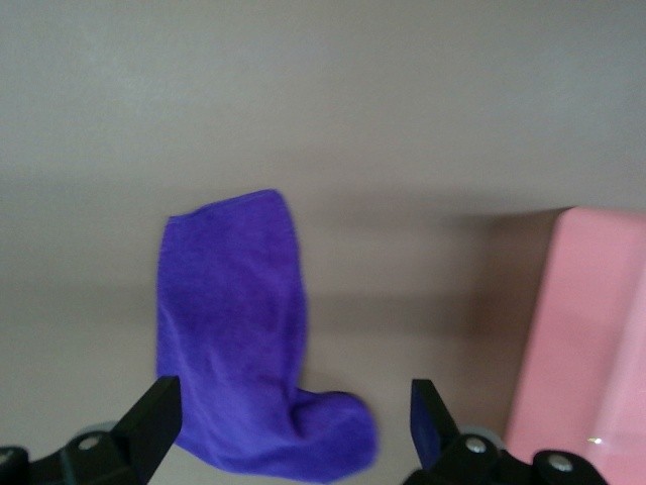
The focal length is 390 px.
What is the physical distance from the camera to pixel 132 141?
0.276m

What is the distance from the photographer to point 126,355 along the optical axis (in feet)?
1.055

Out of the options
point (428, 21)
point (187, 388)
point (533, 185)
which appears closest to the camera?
point (428, 21)

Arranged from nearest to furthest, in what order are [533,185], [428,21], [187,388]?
1. [428,21]
2. [533,185]
3. [187,388]

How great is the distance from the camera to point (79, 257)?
0.298 m

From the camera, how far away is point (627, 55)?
10.50 inches

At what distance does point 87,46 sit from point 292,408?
1.000 ft

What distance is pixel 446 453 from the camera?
0.334 ft

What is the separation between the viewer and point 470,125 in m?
0.277

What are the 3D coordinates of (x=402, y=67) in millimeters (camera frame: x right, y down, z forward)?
(53, -121, 266)

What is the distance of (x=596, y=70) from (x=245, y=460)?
0.408 meters

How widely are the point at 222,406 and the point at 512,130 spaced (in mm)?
300

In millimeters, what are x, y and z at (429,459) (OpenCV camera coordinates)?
(32, 67, 120)

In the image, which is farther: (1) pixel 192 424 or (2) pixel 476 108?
(1) pixel 192 424

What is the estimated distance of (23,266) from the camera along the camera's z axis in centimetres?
29.9

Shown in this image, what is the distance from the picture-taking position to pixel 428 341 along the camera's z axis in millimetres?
322

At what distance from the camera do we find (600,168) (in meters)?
0.287

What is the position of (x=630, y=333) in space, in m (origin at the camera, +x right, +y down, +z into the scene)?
(0.187, 0.055, 0.238)

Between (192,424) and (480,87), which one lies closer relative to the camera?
(480,87)

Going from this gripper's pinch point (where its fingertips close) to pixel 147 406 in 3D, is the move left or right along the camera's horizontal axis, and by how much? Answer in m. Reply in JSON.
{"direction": "left", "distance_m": 0.046}

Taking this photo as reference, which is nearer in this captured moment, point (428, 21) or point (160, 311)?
point (428, 21)

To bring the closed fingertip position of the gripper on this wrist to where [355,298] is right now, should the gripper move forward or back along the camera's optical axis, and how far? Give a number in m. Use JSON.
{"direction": "forward", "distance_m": 0.148}

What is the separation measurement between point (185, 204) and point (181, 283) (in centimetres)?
6.0

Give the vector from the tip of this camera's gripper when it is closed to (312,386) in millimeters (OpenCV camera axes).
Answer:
(0, 62, 170)

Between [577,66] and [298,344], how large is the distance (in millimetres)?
287

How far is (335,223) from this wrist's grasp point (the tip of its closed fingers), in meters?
0.152

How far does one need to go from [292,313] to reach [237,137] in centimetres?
13.9
